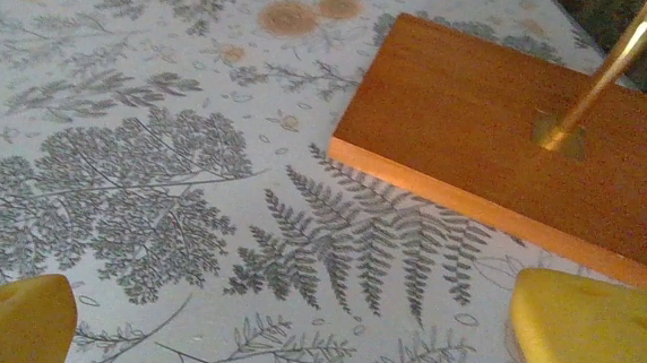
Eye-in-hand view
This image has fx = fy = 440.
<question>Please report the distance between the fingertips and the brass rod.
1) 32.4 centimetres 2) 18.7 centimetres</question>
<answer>2</answer>
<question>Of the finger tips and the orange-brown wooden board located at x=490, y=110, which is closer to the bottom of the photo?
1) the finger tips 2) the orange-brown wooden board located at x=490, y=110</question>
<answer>1</answer>
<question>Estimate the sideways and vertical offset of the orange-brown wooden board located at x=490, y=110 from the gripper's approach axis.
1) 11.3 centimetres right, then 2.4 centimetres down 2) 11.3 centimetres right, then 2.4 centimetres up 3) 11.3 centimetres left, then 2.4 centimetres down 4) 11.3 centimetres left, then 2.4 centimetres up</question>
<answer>1</answer>
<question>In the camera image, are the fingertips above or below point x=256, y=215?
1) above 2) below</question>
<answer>2</answer>
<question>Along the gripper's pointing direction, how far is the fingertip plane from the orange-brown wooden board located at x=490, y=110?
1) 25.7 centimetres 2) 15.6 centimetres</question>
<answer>2</answer>
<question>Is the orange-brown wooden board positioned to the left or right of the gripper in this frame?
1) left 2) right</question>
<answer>2</answer>
